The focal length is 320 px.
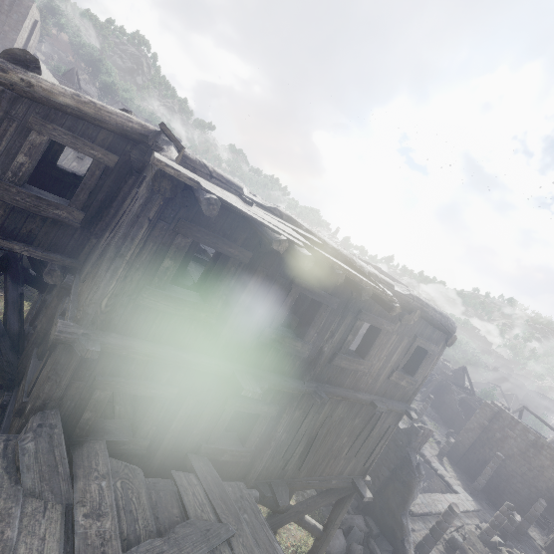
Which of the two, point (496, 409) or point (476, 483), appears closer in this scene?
point (476, 483)

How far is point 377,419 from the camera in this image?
360 inches

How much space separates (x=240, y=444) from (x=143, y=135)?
6675 mm

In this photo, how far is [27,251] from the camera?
5.82m

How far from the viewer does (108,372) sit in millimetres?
5048

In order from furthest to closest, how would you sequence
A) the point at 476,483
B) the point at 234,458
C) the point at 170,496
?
the point at 476,483, the point at 234,458, the point at 170,496

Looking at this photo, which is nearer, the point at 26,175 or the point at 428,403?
the point at 26,175

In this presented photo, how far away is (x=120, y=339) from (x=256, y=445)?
4184mm

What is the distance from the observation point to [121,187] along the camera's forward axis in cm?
632

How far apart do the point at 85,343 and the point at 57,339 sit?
0.34 m

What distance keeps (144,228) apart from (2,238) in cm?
305

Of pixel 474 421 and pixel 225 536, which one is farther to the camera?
pixel 474 421

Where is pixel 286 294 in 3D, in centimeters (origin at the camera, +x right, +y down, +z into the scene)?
(19, 35, 619)

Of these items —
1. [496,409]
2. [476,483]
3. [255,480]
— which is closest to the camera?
[255,480]

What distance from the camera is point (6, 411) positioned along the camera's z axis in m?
6.02

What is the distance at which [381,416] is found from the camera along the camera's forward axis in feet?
29.8

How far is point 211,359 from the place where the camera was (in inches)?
228

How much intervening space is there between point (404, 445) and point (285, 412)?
1040 centimetres

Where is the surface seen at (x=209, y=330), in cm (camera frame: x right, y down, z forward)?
(-118, 95, 566)

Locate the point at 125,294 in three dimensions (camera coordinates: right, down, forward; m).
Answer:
(-2.24, 0.27, 4.80)

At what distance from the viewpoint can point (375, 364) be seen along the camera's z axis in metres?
8.17

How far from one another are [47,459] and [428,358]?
891 cm

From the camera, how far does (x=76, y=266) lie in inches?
246
